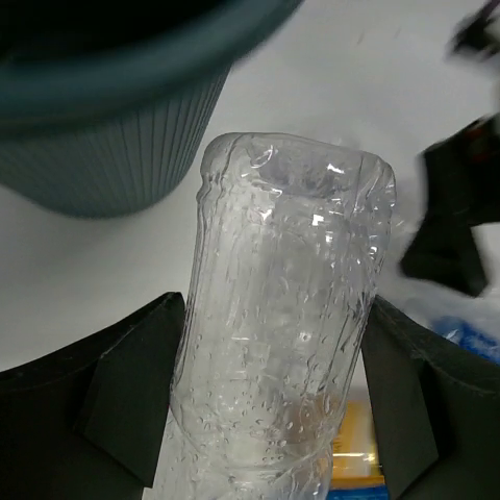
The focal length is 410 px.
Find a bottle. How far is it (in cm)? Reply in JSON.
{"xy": [296, 208], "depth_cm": 11.7}
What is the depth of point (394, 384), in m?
0.10
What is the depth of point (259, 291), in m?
0.12
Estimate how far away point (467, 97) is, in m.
0.47
